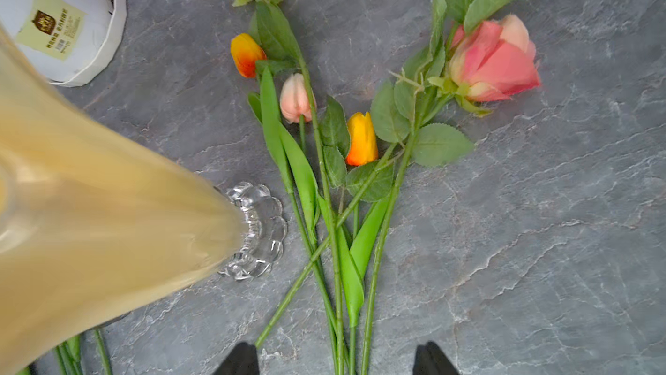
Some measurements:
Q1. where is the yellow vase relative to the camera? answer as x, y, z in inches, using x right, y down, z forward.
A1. [-3.6, 0.5, 3.9]

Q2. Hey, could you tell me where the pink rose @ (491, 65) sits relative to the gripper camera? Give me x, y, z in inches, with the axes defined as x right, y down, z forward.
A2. [4.4, -3.0, 8.7]

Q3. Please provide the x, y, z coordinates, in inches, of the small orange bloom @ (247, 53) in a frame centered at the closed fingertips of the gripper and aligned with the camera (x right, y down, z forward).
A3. [-3.4, -6.8, 8.8]

